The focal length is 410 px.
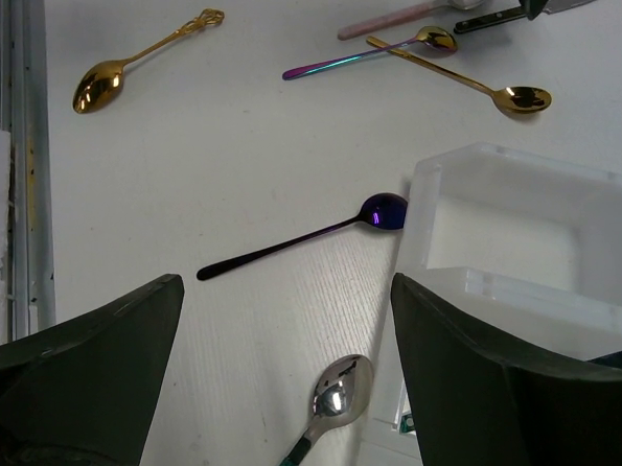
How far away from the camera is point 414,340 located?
0.403 ft

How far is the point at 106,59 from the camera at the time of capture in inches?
17.91

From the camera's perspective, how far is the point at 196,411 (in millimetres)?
320

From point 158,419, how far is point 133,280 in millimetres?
120

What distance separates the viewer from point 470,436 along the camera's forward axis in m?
0.082

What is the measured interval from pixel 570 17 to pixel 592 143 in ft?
0.602

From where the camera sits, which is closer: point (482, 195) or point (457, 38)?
point (482, 195)

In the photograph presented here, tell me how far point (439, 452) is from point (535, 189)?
0.315 m

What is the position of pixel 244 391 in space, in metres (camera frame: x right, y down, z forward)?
(-0.054, 0.128, 0.328)

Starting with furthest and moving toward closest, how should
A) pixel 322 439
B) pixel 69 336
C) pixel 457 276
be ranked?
pixel 322 439, pixel 457 276, pixel 69 336

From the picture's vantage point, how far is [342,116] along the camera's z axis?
435 millimetres

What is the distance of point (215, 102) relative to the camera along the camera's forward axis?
1.431 feet

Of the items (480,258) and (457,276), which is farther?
(480,258)

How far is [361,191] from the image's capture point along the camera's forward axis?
40.2 cm

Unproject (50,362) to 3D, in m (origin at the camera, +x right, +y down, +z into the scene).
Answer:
(-0.047, 0.023, 0.072)

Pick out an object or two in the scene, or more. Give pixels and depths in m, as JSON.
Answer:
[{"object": "rainbow-handled spoon", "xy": [366, 54], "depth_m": 0.464}]

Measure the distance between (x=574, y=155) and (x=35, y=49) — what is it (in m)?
0.605

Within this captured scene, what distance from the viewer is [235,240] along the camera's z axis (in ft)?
1.238
